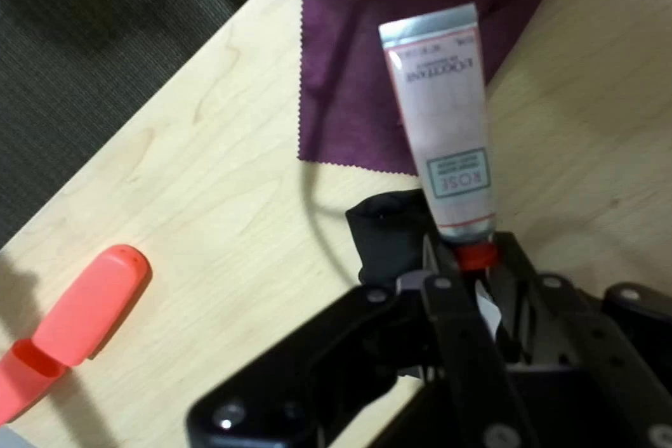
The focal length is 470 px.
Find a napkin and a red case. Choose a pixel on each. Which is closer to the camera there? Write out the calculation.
Napkin: at (361, 112), depth ≈ 29.1 cm
Red case: at (91, 305), depth ≈ 32.5 cm
Depths: 29.1 < 32.5
Answer: napkin
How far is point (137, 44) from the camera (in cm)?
107.1
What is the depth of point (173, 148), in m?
0.310
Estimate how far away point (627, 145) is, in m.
0.288
